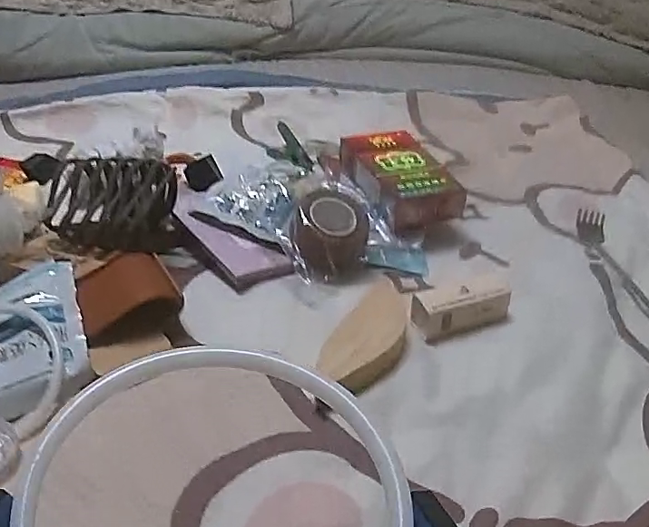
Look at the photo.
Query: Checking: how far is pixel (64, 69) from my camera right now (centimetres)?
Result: 76.7 centimetres or so.
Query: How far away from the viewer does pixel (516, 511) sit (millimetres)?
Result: It's about 208 millimetres away.
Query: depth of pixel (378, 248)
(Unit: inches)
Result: Roughly 13.8 inches from the viewpoint.
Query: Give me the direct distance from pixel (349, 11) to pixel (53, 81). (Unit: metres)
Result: The distance is about 0.474 metres.
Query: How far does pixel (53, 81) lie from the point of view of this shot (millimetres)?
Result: 770 millimetres, roughly.
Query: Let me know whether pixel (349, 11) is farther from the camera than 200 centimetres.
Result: Nope
